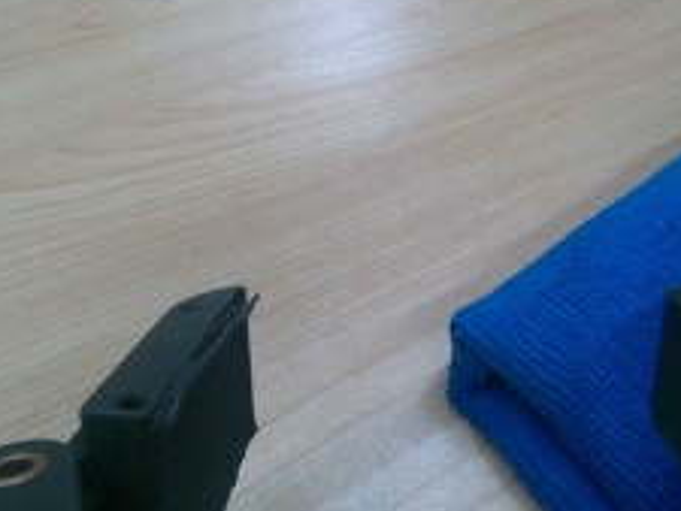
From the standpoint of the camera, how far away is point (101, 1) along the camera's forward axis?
0.758 feet

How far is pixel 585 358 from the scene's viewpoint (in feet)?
0.412

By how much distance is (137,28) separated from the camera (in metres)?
0.223

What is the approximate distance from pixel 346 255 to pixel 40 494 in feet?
0.378

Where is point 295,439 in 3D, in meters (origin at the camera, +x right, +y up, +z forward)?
(-0.010, -0.040, 0.141)

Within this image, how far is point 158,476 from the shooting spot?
6.8 centimetres

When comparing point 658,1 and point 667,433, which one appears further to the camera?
point 658,1

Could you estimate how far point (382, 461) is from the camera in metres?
0.139

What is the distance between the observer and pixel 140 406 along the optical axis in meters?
0.069

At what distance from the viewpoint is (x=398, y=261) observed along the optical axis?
6.69 inches

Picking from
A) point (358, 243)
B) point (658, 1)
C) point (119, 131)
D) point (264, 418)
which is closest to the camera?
point (264, 418)

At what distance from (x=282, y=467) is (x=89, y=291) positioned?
2.56 inches

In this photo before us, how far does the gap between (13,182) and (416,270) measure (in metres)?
0.110

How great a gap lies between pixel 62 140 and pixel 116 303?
0.059 m

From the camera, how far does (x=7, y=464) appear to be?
68mm

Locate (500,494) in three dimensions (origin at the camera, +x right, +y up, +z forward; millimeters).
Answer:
(34, -51, 135)

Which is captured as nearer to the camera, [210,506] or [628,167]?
[210,506]

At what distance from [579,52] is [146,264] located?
0.160m

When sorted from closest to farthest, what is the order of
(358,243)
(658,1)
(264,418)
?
1. (264,418)
2. (358,243)
3. (658,1)

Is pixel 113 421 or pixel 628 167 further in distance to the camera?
pixel 628 167

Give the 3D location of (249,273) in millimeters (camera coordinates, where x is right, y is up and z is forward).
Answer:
(-22, -5, 167)

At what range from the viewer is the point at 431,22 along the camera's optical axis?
23.2 centimetres

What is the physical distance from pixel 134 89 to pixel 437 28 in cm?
10.2
